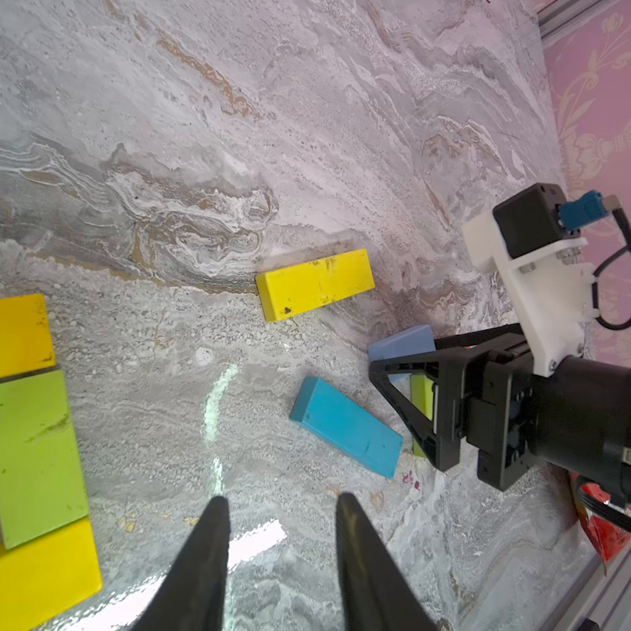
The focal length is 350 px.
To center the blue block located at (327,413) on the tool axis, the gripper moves 2.8 centimetres right and 6.9 centimetres down.
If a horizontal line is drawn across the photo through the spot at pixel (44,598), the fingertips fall above it.
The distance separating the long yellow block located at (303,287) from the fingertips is 14.7 centimetres.
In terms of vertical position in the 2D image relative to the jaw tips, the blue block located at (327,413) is further up.
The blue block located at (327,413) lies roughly 13.4 centimetres from the fingertips.
